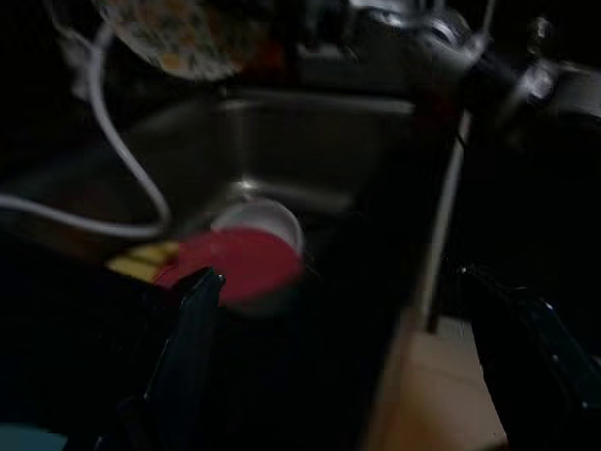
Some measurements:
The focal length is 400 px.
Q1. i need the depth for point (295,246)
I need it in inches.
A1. 23.6in

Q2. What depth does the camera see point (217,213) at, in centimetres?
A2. 73.4cm

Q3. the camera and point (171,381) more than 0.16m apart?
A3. no

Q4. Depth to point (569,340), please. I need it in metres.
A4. 0.071m

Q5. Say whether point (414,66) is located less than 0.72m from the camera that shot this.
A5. yes

